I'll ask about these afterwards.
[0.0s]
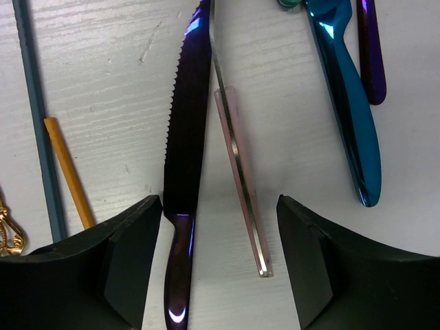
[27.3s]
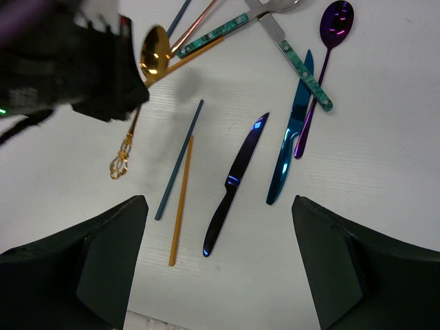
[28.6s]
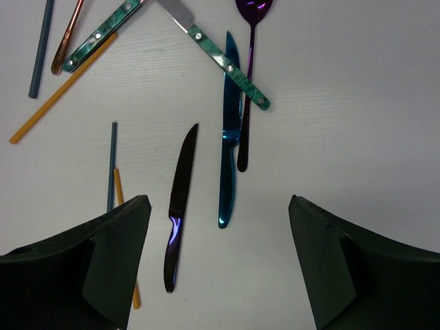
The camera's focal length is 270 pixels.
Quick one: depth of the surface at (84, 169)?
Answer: About 32.7 cm
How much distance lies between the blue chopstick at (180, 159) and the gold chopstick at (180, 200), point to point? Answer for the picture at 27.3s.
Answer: About 5.9 cm
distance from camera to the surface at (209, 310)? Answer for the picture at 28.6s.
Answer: About 34.3 cm
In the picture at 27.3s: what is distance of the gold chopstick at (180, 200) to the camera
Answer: About 38.7 cm
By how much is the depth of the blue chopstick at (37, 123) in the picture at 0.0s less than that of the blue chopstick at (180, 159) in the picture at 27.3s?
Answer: 25.5 cm
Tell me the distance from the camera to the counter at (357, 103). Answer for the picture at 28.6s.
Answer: About 27.7 cm
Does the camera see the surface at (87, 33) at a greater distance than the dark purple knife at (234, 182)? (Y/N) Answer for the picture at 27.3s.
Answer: N
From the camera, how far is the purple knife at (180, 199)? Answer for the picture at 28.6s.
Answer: About 31.8 cm
